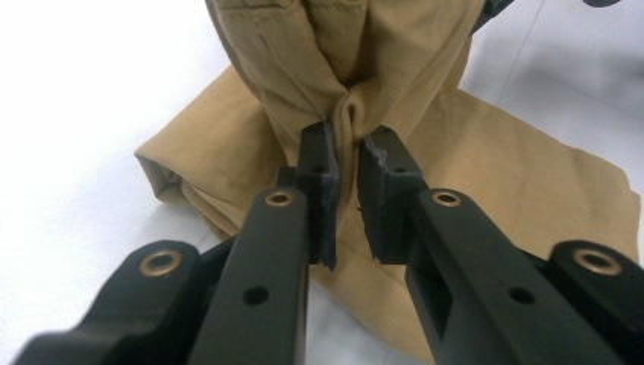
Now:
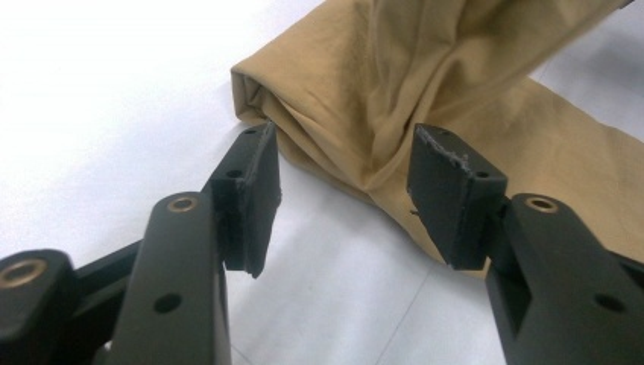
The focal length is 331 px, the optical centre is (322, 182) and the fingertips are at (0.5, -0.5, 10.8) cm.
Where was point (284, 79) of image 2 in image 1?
[192, 161]
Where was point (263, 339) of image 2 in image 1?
out of view
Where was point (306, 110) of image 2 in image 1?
[220, 194]
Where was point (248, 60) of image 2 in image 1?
[150, 142]
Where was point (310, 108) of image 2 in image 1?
[225, 191]
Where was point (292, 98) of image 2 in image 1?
[202, 182]
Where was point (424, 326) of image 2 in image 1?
out of view
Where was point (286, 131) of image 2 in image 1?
[207, 215]
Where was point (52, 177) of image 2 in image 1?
out of view
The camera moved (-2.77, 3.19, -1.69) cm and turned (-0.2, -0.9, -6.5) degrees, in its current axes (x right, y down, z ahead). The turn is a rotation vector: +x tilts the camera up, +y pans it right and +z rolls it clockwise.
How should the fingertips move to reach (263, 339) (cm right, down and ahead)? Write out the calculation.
Match in image 1: out of view, so can't triangulate
Estimated depth: about 12.7 cm
Right of the camera = (x - centre x) * depth / focal length = (263 - 322) * 12.7 / 331 = -2.3 cm
Down from the camera = (y - centre y) * depth / focal length = (339 - 182) * 12.7 / 331 = 6.0 cm
Offset = (right, down, depth) - fingertips = (-2.3, 6.0, 12.7) - (0.5, -0.5, 10.8) = (-2.8, 6.5, 1.9) cm
Between the fingers? no
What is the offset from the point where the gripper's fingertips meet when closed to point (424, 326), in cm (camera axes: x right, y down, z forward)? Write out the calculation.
Match in image 1: out of view, so can't triangulate
Estimated depth: about 13.9 cm
Right of the camera = (x - centre x) * depth / focal length = (424 - 322) * 13.9 / 331 = 4.3 cm
Down from the camera = (y - centre y) * depth / focal length = (326 - 182) * 13.9 / 331 = 6.0 cm
Offset = (right, down, depth) - fingertips = (4.3, 6.0, 13.9) - (0.5, -0.5, 10.8) = (3.8, 6.5, 3.1) cm
Between the fingers? no
